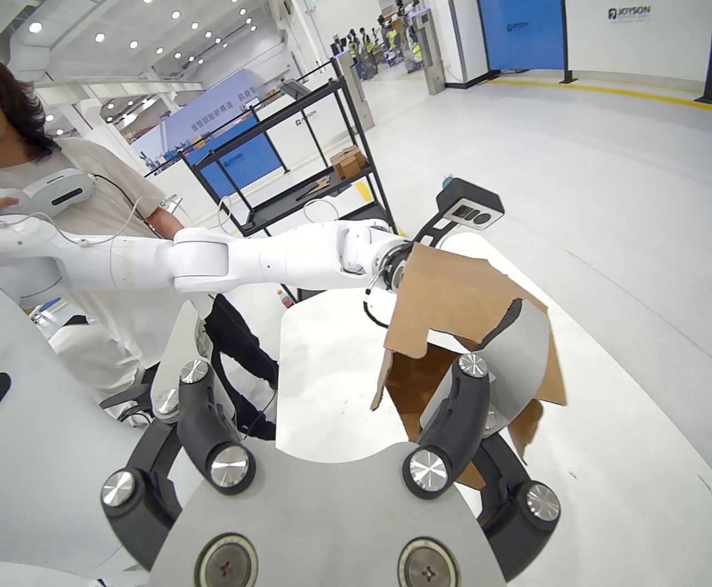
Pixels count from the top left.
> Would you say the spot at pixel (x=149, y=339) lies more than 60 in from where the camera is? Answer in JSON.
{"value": false}
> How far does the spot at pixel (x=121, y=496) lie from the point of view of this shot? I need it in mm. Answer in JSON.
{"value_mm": 61}
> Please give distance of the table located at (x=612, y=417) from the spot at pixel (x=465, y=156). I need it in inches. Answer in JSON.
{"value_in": 100.7}
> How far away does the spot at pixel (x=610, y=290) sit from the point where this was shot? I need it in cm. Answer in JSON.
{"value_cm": 105.7}
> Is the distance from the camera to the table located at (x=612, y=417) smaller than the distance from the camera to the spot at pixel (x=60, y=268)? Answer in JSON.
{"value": true}
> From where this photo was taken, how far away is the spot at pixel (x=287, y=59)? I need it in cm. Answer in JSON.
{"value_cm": 468.5}
